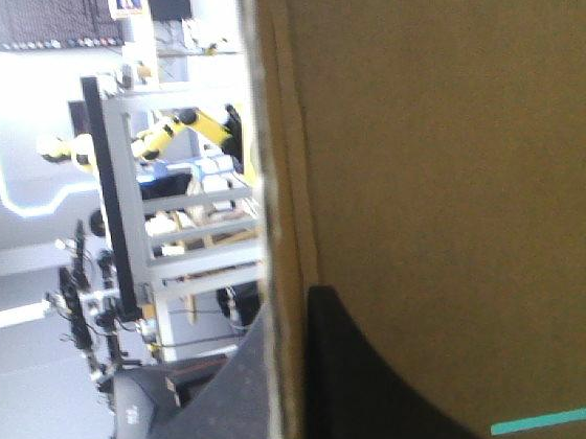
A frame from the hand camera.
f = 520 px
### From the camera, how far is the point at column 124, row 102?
The range from the camera to the point at column 124, row 102 is 1.67 m.

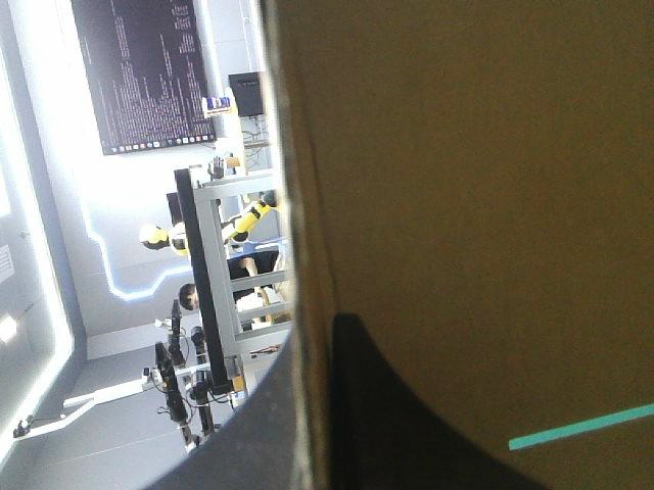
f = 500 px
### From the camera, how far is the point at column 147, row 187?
The range from the camera to the point at column 147, row 187 is 4.01 m.

